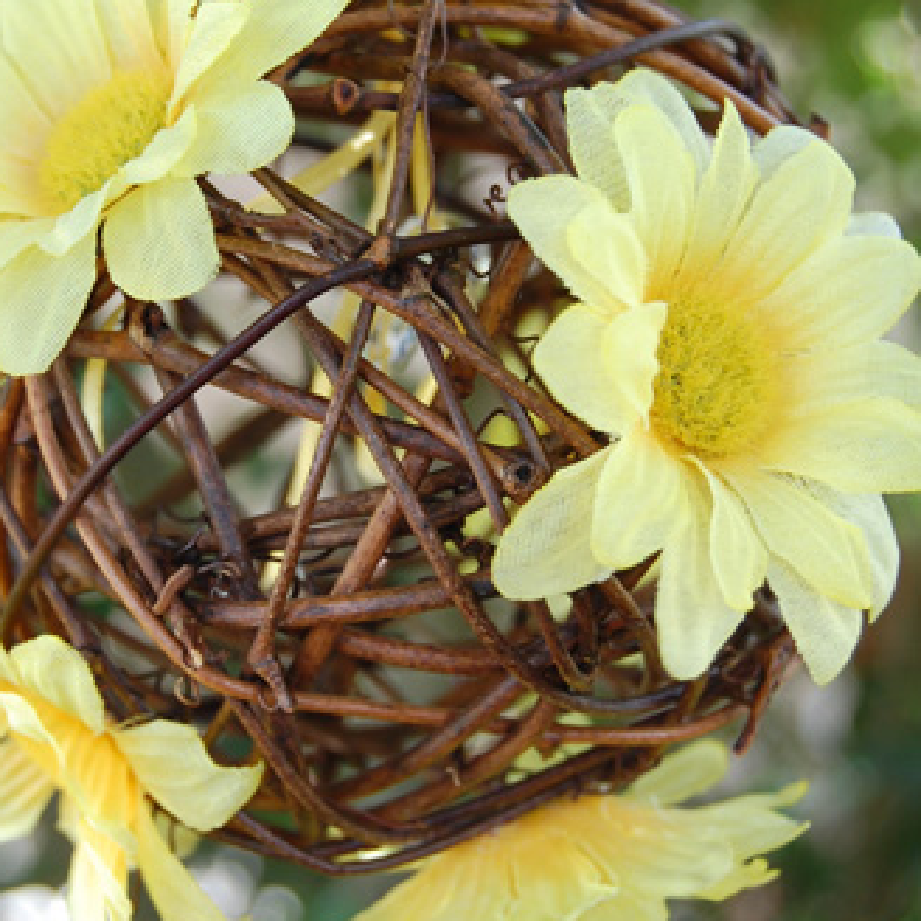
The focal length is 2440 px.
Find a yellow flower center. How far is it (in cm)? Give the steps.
Position in the image: (711, 377)
Endpoints: (706, 296), (717, 456)
Span in the image = √((717 − 706)² + (456 − 296)²) = 160 px
Real span ≈ 1.6 cm
Depth = focal length × real span ÷ span in the image = 2440 × 1.6 ÷ 160 = 24.4 cm
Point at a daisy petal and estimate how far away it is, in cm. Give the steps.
Position in the image: (554, 537)
Endpoints: (520, 596), (607, 447)
Span in the image = √((607 − 520)² + (596 − 447)²) = 173 px
Real span ≈ 1.6 cm
Depth = focal length × real span ÷ span in the image = 2440 × 1.6 ÷ 173 = 22.6 cm
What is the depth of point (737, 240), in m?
0.242
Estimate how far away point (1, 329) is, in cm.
24.3
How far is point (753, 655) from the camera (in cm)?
25.8
